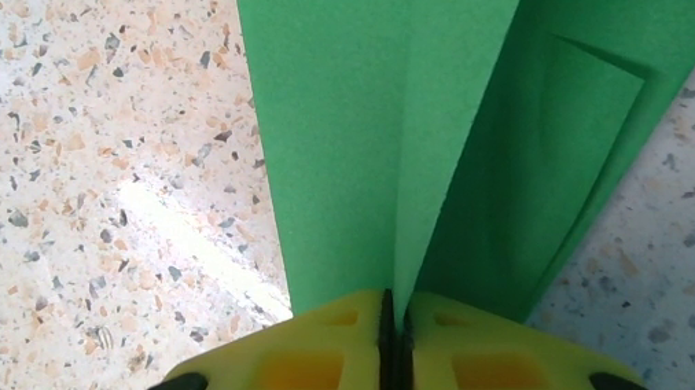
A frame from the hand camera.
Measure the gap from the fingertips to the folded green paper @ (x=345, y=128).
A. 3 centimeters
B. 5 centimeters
A.
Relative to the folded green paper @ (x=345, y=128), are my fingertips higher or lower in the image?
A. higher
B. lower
B.
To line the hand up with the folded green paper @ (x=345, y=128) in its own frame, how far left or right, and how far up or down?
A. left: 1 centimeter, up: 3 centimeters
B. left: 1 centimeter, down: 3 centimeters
A.
